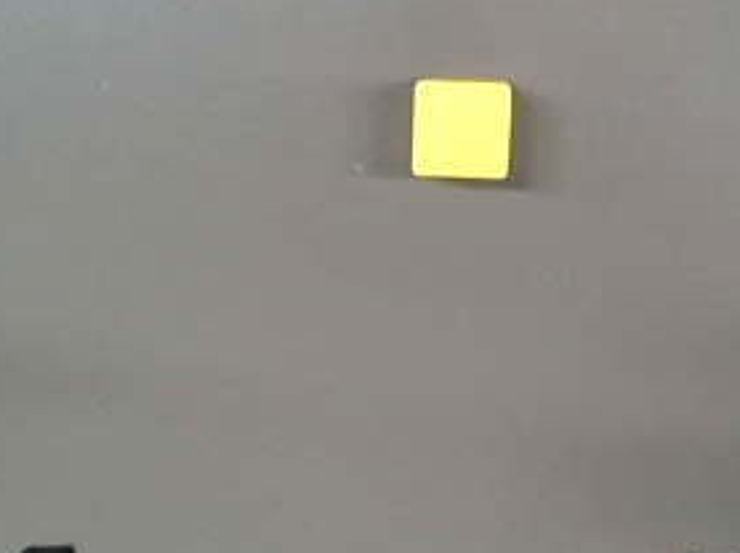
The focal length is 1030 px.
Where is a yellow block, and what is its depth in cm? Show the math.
Pixel: (461, 115)
Edges: (413, 130), (509, 130)
Size in pixels = 509 − 413 = 96 px
Real size ≈ 4.9 cm
Distance from the camera = focal length × real size ÷ size in pixels = 1030 × 4.9 ÷ 96 = 52.6 cm
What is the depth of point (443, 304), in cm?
59.4
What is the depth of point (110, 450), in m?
0.613
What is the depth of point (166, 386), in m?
0.606
